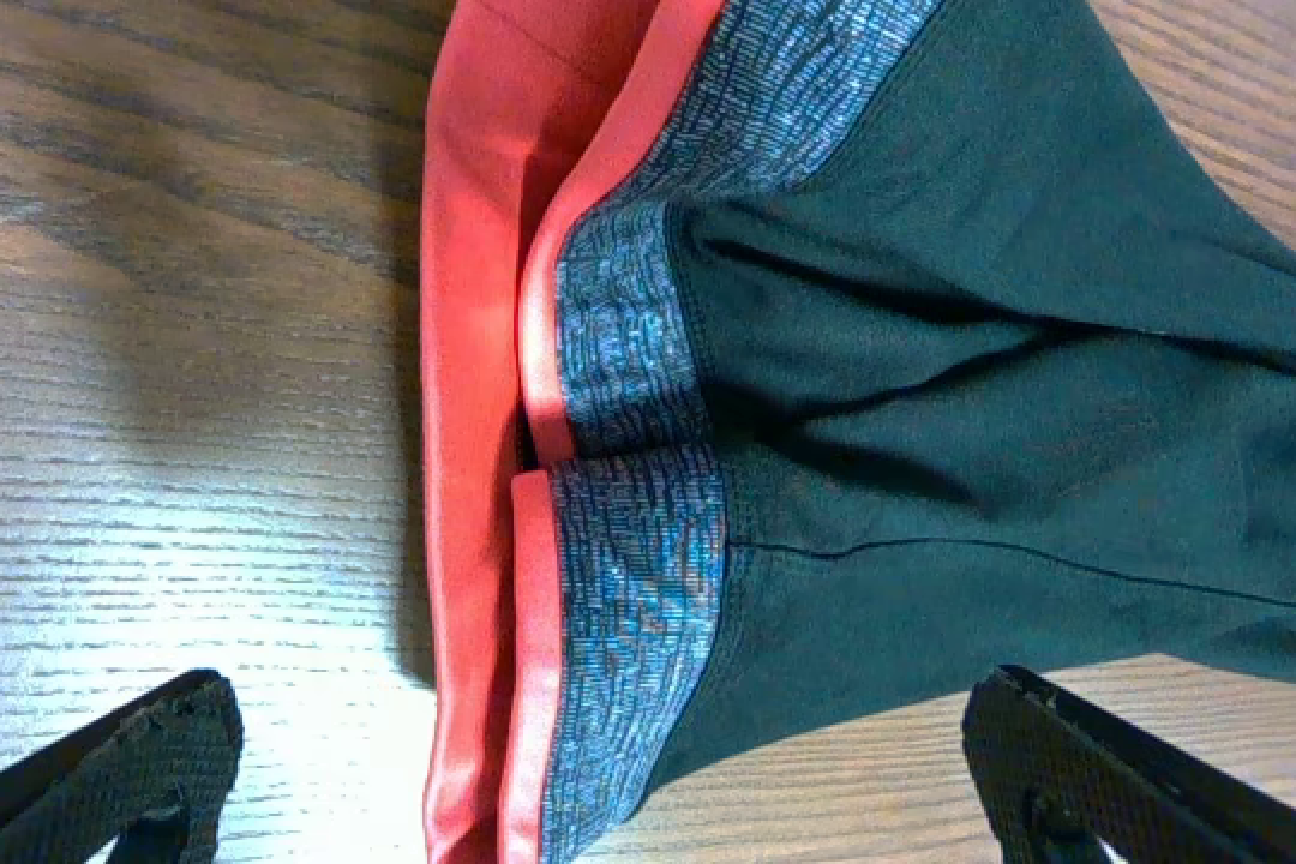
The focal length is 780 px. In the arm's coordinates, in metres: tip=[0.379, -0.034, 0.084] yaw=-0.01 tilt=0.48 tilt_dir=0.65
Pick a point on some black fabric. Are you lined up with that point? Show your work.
Black fabric: at (1035, 363)
Spot straight below the gripper: (479, 557)
Error right in the picture ≈ 0.173 m
Error up in the picture ≈ 0.032 m
Picture right, in the arm's axes = (cos(yaw), sin(yaw)) = (cos(-0.01), sin(-0.01)) = (1.000, -0.010)
Picture up, in the arm's axes = (-sin(yaw), cos(yaw)) = (0.010, 1.000)
Move = error right * picture right + error up * picture up = 0.173 * (1.000, -0.010) + 0.032 * (0.010, 1.000) = (0.173, 0.030) m
New position = tip + move = (0.379, -0.034) + (0.173, 0.030) = (0.552, -0.004) m
Distance to move = sqrt(0.173^2 + 0.030^2) = 0.176 m
Lined up (within 0.02 m)? 0.176 >= 0.02, so no
